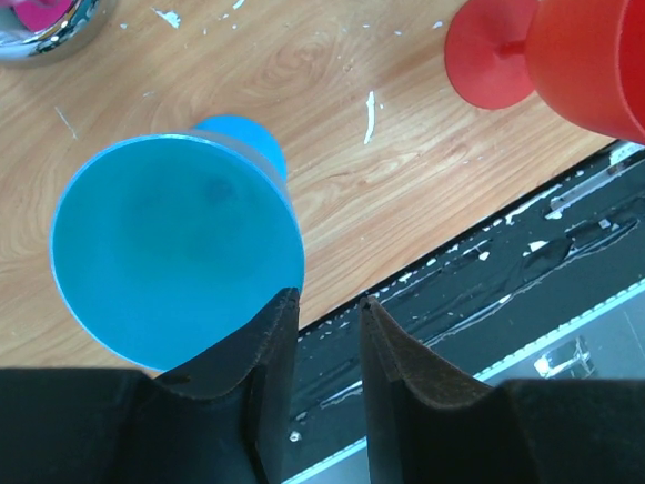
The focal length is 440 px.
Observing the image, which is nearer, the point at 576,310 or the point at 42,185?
the point at 42,185

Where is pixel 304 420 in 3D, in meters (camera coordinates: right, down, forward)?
(-0.015, 0.152, 0.368)

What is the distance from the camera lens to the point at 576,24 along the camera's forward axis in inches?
5.87

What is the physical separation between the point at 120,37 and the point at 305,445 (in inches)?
13.43

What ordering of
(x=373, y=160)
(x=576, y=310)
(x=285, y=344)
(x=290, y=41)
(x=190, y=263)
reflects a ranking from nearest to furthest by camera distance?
1. (x=285, y=344)
2. (x=190, y=263)
3. (x=290, y=41)
4. (x=373, y=160)
5. (x=576, y=310)

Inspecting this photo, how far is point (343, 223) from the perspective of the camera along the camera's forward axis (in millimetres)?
317

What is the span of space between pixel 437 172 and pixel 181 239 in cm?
19.5

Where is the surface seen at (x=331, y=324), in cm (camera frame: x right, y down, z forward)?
(0.7, 6.6, 34.5)

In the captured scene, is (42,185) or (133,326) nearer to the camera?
(133,326)

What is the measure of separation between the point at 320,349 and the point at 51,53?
0.885 feet

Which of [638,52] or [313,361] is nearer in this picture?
[638,52]

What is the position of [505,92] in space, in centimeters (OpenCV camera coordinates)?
(12.5, -10.2, 29.4)

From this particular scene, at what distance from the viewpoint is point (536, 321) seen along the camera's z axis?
0.358 m

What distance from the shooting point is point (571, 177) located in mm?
323

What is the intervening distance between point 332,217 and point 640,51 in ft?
0.640

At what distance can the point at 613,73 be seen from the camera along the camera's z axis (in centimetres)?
13.6

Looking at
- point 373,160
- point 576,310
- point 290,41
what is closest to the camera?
point 290,41

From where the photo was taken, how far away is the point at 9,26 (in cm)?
24.4

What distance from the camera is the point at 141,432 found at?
37 millimetres

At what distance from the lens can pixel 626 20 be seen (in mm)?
194

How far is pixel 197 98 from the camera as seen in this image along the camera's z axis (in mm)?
280

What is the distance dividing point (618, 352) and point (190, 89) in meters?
0.413

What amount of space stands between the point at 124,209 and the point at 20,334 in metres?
0.236
